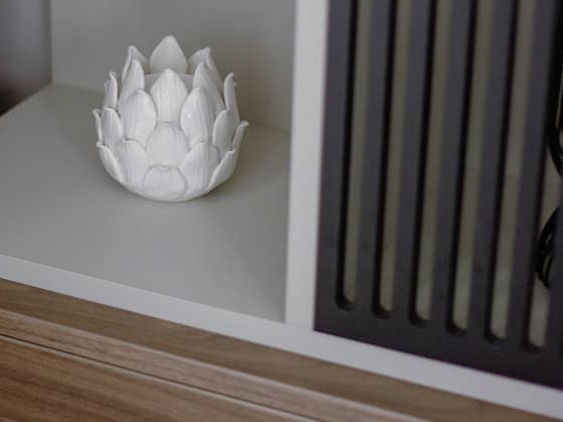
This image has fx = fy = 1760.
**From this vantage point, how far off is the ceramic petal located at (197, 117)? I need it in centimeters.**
Approximately 146.8cm.

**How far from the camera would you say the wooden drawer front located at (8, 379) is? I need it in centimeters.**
Approximately 141.5cm.

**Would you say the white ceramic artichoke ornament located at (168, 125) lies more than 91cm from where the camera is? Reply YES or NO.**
YES.

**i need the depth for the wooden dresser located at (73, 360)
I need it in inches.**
Approximately 54.3in.

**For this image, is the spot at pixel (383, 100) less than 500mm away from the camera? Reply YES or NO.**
NO.

